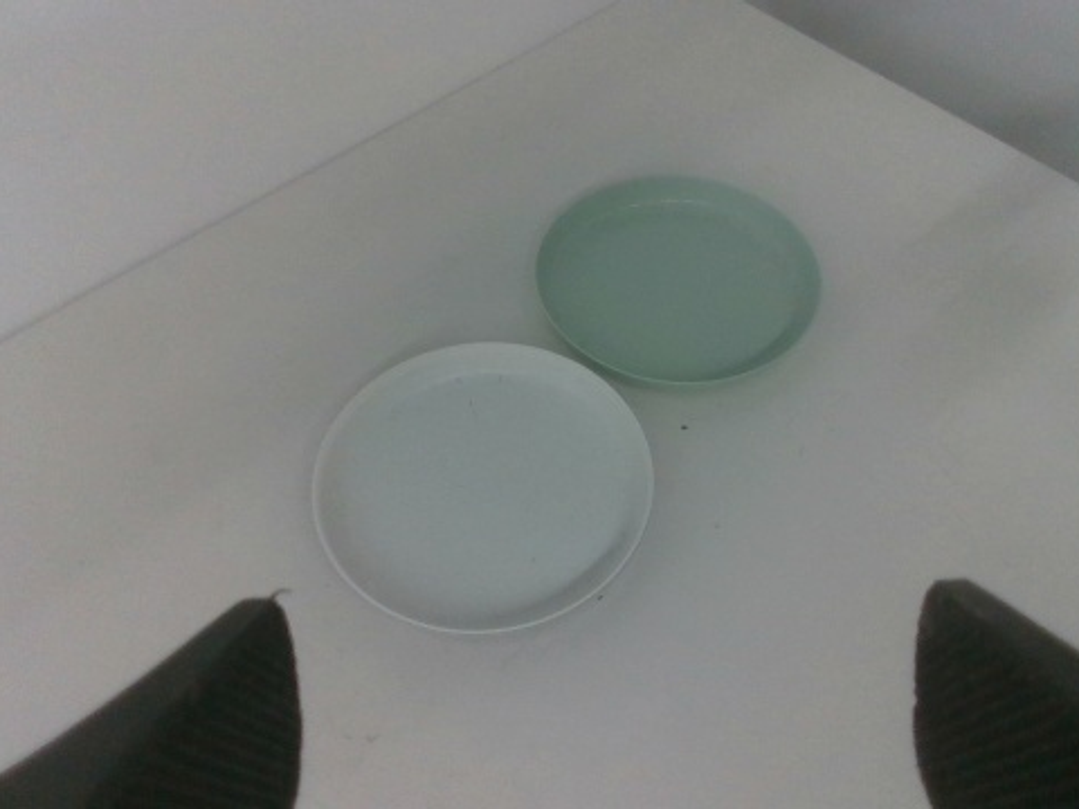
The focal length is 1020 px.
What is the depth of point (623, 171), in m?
0.729
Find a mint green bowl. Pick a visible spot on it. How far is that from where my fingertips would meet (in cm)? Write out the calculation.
Where the fingertips would meet: at (614, 654), depth ≈ 11.9 cm
Mint green bowl: at (677, 273), depth ≈ 66.9 cm
Ahead = object depth - fingertip depth = 66.9 - 11.9 = 55.0 cm
Right of the fingertips ≈ 5.9 cm
Down from the fingertips ≈ -11.9 cm
Straight-line distance = √(ahead² + right² + down²) = √(55.0² + 5.9² + (-11.9)²) = 56.6 cm
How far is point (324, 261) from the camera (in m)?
0.679
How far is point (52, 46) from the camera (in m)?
0.553
